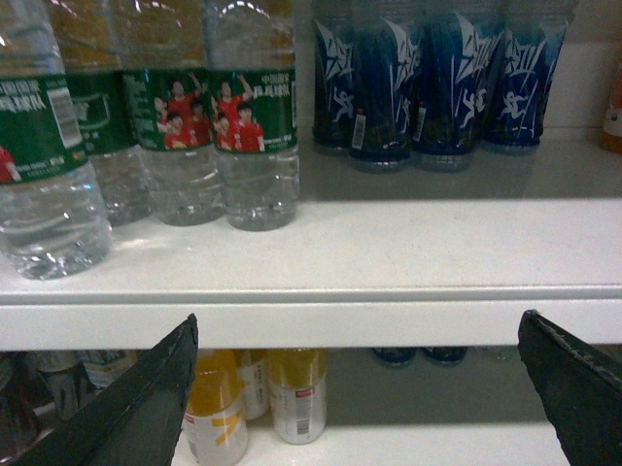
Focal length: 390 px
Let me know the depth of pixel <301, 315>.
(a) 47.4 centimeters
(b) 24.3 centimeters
b
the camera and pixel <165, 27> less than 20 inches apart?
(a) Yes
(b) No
a
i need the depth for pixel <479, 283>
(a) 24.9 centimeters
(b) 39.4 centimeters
a
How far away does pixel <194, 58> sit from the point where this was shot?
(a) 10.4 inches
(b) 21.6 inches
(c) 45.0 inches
a
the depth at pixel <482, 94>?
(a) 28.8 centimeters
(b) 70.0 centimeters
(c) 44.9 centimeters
c
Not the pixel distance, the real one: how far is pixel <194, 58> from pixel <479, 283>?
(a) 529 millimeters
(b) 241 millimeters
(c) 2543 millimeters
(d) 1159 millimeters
b
